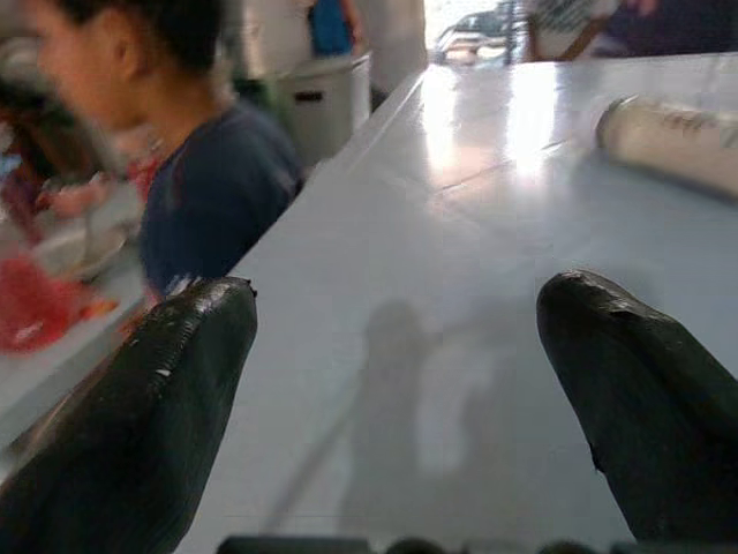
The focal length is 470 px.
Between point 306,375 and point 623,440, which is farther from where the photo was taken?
point 306,375

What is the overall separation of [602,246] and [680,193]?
8.2 centimetres

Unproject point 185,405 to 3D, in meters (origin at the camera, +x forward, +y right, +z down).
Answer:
(0.068, -0.028, 0.019)

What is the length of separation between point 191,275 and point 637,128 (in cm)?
39.7

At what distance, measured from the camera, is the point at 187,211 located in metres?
0.456

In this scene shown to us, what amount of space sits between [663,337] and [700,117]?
28.8 cm

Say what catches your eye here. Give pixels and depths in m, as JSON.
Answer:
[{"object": "dark shirt", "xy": [206, 191], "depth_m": 0.464}]

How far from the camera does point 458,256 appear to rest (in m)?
0.240

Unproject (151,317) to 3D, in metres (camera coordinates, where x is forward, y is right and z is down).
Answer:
(0.078, -0.037, 0.007)

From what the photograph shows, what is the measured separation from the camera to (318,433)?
0.520ft

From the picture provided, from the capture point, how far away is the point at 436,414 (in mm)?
159

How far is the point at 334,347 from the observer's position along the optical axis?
19.2 cm

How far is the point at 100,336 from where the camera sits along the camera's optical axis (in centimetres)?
64.4

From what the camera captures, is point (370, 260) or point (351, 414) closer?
point (351, 414)

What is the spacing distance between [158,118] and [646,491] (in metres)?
0.570

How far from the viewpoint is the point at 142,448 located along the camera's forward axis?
0.058 metres

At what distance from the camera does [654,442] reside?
0.222ft

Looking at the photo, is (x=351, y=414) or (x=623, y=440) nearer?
(x=623, y=440)
